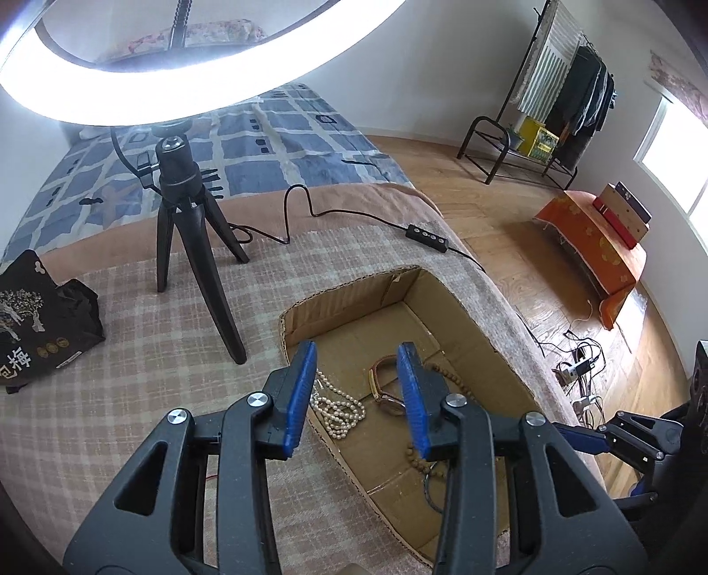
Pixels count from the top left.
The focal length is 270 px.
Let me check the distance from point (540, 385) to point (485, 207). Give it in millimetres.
Close to 1223 mm.
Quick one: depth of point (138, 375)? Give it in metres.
It's roughly 0.194 m from the lens.
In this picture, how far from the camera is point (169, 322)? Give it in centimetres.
The camera is 24.0 cm from point (169, 322).
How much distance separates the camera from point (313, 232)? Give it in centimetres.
I'd estimate 37.1 cm.
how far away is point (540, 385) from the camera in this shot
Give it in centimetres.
Roughly 28.4 cm.
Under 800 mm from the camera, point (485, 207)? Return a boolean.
False
